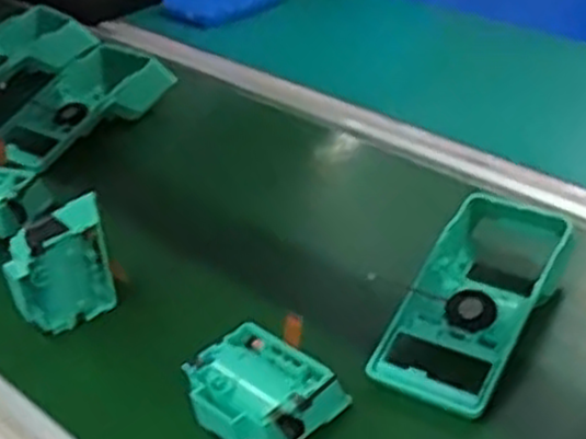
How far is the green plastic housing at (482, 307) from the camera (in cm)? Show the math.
Edge pixels: (529, 206), (418, 400)
True size ≈ 15.4 cm
Size in pixels = √((529 - 418)² + (400 - 206)²) = 224 px
Focal length ≈ 870 px
Depth = focal length × true size / size in pixels = 870 × 15.4 / 224 = 59.8 cm
